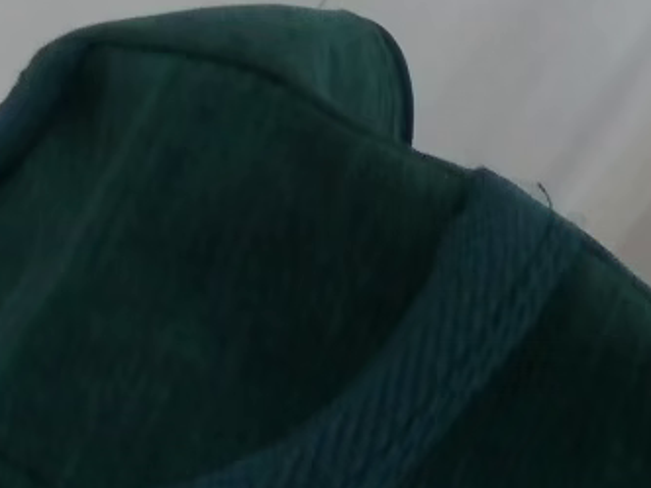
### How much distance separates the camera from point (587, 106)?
approx. 1.142 meters

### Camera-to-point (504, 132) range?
approx. 1.014 meters

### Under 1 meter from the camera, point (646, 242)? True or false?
false

